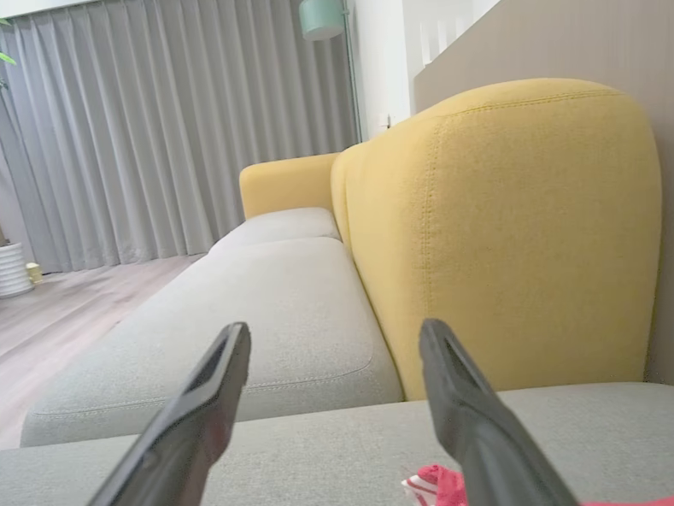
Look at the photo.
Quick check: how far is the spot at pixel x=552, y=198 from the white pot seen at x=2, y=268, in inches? 144.9 inches.
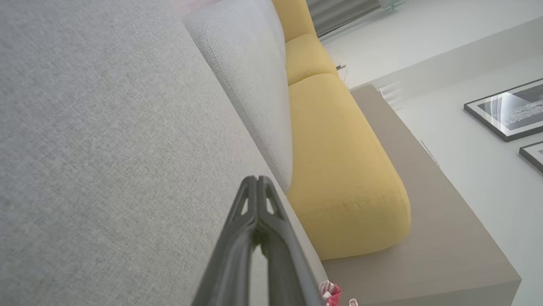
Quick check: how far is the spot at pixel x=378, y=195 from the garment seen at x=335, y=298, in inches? 14.1 inches.
